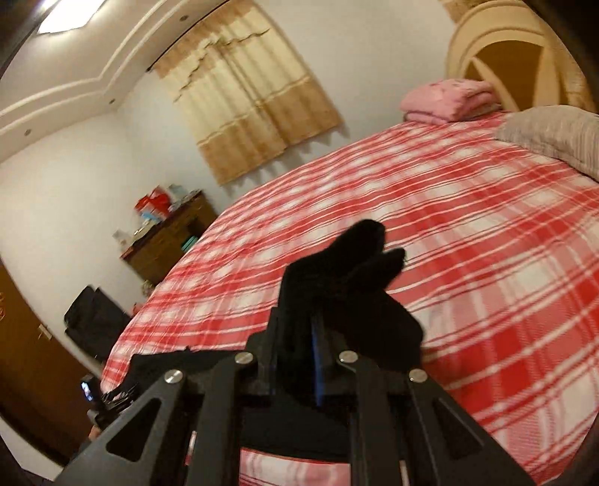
Operator: If I'm looking through this camera, how far away is the spot at <434, 336>? Tell me briefly.
Robot: Close to 0.20 m.
Operator: Distance of the spot at <125, 184> from the lens? Tell me briefly.
Robot: It's about 2.19 m away.
Operator: how far away is the spot at <434, 336> from the spot at <140, 263>
Tell me briefly.
Robot: Best guess: 2.48 m.
Operator: Is it more than 0.7 m from the camera to the spot at <234, 334>?
Robot: no
Operator: What distance is there between the spot at <149, 208> and the spot at <234, 334>? Tell me briefly.
Robot: Around 2.46 m, point to point.
